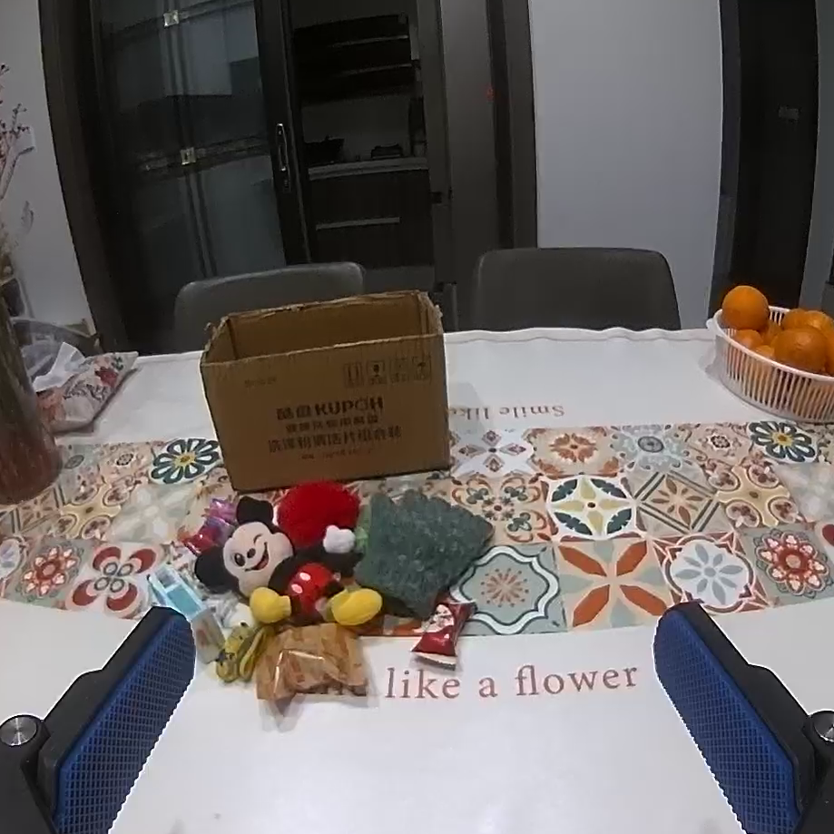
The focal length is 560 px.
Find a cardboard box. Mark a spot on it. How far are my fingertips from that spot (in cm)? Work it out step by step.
Where the fingertips would meet: at (427, 601), depth ≈ 12.9 cm
Cardboard box: at (326, 390), depth ≈ 52.3 cm
Ahead = object depth − fingertip depth = 52.3 − 12.9 = 39.4 cm
Right of the fingertips ≈ -9.2 cm
Down from the fingertips ≈ -9.0 cm
Total distance = √(ahead² + right² + down²) = √(39.4² + (-9.2)² + (-9.0)²) = 41.4 cm
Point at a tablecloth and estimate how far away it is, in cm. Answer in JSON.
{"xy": [510, 740], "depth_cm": 33.6}
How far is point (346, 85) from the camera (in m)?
3.15
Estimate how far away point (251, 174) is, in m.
1.63
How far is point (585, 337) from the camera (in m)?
0.86
